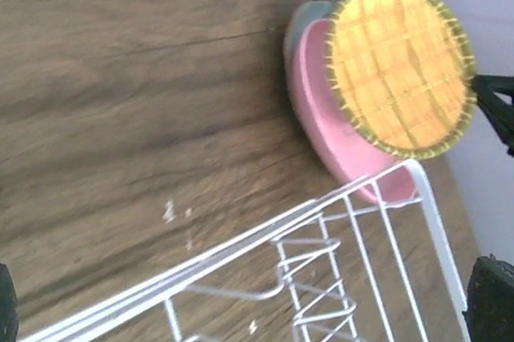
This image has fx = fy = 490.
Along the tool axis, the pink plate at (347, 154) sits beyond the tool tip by 33.3 centimetres.
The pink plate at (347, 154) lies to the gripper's right.
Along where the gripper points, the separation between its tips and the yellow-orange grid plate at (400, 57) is 38.6 centimetres.
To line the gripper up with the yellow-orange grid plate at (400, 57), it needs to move 15.8 centimetres to the right.
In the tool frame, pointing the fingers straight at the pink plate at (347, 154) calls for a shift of 10.4 centimetres to the right and 15.8 centimetres down.
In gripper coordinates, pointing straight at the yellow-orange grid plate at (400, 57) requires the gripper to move down.
